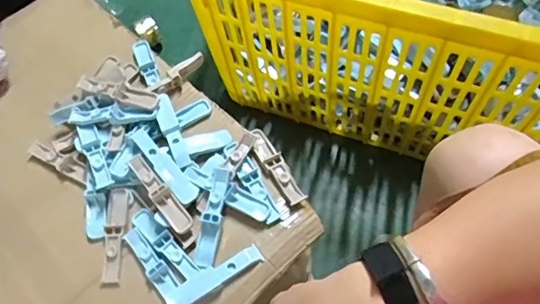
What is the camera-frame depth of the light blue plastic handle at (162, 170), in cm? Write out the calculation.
Edge pixels: (132, 131), (194, 201)
Real size across the view ≈ 9.9 cm
Size in the image = √((194 - 132)² + (201 - 131)²) = 94 px
Focal length ≈ 470 px
Depth = focal length × real size / size in the image = 470 × 9.9 / 94 = 49.5 cm
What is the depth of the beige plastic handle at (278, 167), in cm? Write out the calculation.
Edge pixels: (252, 130), (298, 204)
Real size across the view ≈ 9.4 cm
Size in the image = √((298 - 252)² + (204 - 130)²) = 87 px
Depth = focal length × real size / size in the image = 470 × 9.4 / 87 = 50.8 cm
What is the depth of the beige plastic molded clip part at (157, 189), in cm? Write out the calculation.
Edge pixels: (132, 159), (188, 231)
Real size across the view ≈ 9.4 cm
Size in the image = √((188 - 132)² + (231 - 159)²) = 91 px
Depth = focal length × real size / size in the image = 470 × 9.4 / 91 = 48.5 cm
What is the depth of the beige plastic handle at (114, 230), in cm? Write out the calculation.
Edge pixels: (121, 188), (110, 284)
Real size across the view ≈ 10.1 cm
Size in the image = √((121 - 110)² + (284 - 188)²) = 97 px
Depth = focal length × real size / size in the image = 470 × 10.1 / 97 = 48.9 cm
